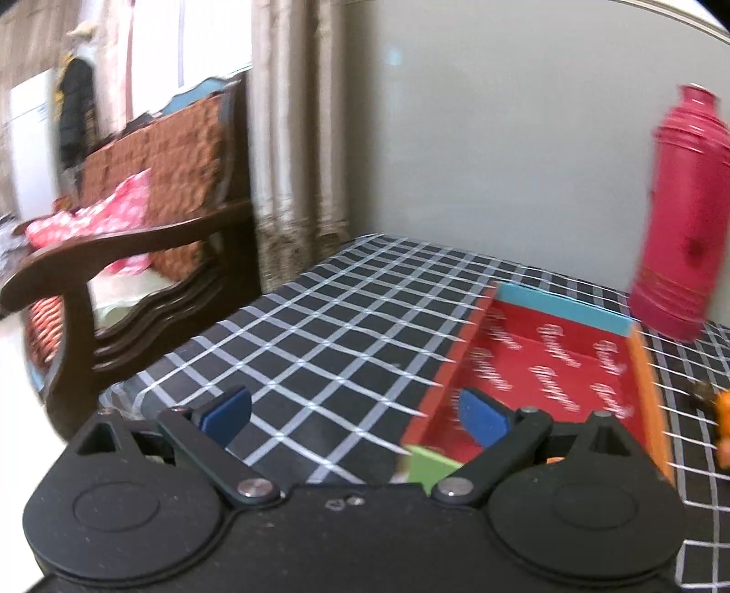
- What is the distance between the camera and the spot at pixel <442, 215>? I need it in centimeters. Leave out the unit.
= 61.6
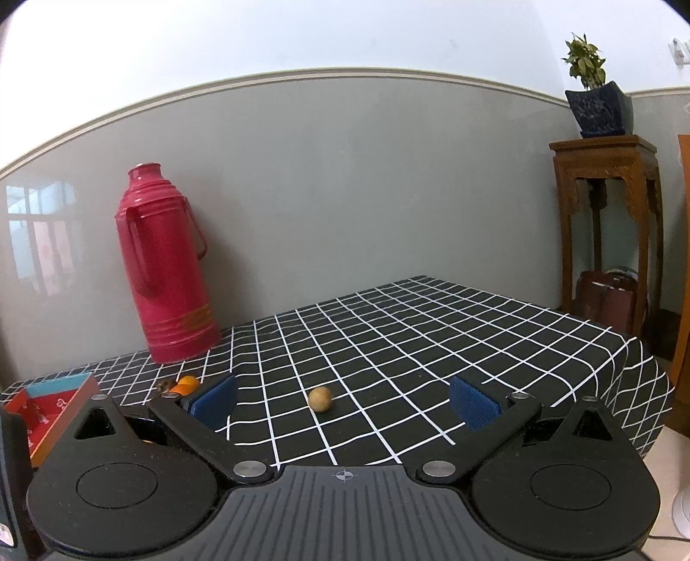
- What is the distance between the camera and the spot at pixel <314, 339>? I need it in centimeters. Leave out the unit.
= 52.2
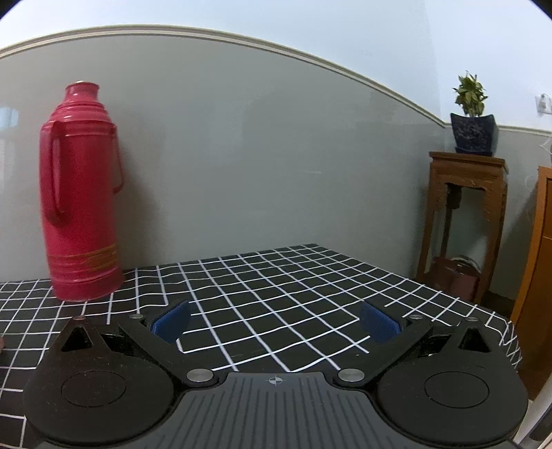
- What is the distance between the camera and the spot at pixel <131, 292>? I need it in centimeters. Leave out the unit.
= 37.7
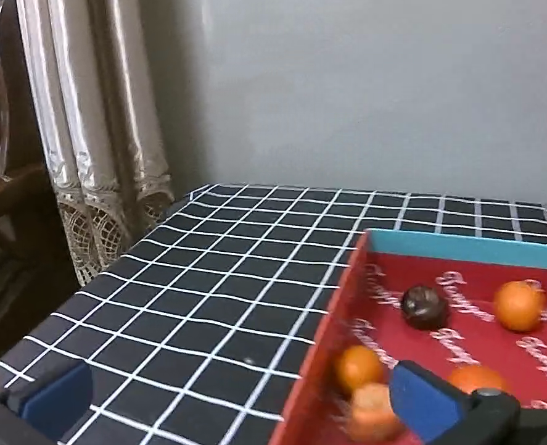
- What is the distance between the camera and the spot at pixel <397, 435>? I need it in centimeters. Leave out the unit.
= 23.7
